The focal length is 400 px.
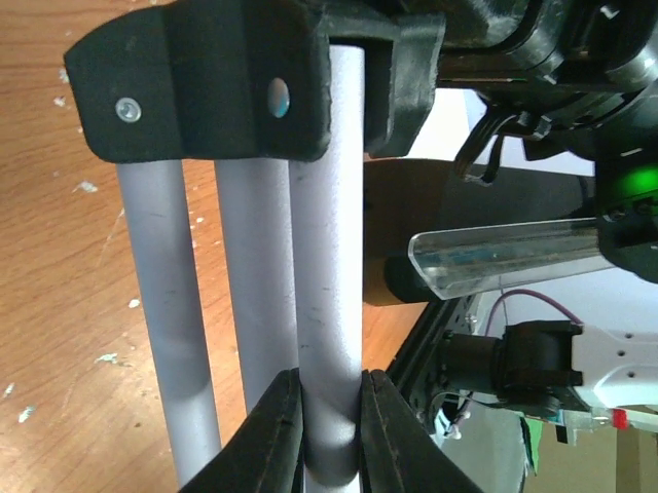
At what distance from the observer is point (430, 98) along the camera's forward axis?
68 mm

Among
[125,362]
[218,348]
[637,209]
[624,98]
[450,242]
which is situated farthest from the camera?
[450,242]

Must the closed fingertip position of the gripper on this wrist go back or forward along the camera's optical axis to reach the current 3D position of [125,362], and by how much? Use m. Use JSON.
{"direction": "forward", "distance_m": 0.088}

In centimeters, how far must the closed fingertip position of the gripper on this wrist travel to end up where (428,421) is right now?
37.3

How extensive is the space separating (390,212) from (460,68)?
0.636ft

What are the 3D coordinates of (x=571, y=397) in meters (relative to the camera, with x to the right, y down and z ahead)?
(0.219, 0.134, 0.355)

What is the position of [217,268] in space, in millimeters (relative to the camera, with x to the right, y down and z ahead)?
(-61, 12, 227)

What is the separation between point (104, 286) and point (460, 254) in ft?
0.688

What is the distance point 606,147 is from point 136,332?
220mm

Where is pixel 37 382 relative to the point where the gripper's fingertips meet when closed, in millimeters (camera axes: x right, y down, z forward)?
(-114, 18, 60)

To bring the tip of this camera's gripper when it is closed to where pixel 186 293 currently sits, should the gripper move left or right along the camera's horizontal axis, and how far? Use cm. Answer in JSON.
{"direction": "left", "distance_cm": 3.3}

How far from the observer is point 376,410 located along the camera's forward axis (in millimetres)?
70

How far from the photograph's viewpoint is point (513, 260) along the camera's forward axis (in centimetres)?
26.4

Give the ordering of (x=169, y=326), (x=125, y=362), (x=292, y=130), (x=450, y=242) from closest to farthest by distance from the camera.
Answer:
1. (x=292, y=130)
2. (x=169, y=326)
3. (x=125, y=362)
4. (x=450, y=242)

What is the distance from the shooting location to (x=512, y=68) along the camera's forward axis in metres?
0.090

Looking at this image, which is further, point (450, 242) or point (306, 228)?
point (450, 242)

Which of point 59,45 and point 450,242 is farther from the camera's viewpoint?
point 450,242

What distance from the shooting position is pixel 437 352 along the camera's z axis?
1.467 feet

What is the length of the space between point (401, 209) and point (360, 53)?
0.779ft

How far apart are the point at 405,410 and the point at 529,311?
29.69 inches

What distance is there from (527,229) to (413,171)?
92 millimetres

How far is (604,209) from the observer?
0.560ft

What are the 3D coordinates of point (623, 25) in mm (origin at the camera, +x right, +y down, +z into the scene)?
(57, -43, 76)

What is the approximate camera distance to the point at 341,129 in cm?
6.2

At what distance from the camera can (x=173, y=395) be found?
0.095 m

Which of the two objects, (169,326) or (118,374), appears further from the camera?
(118,374)

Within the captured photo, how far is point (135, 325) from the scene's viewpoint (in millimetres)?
188
